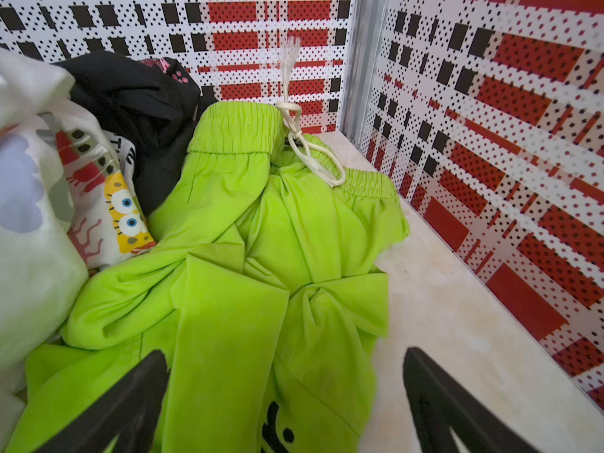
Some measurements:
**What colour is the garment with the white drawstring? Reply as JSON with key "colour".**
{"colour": "lime green"}

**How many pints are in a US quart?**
2 pints

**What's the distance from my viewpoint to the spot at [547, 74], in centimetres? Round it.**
Its depth is about 22 centimeters.

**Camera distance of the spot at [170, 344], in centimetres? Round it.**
Somewhere near 17 centimeters.

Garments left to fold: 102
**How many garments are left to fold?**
102 garments

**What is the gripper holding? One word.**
Nothing

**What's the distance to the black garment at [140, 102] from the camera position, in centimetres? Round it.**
21 centimeters, roughly.

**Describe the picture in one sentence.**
A lime green garment with a white drawstring lies beside black and white printed fabrics in a container with red, black and white plaid-patterned sides, with blurry dark gripper fingers at the bottom edge.

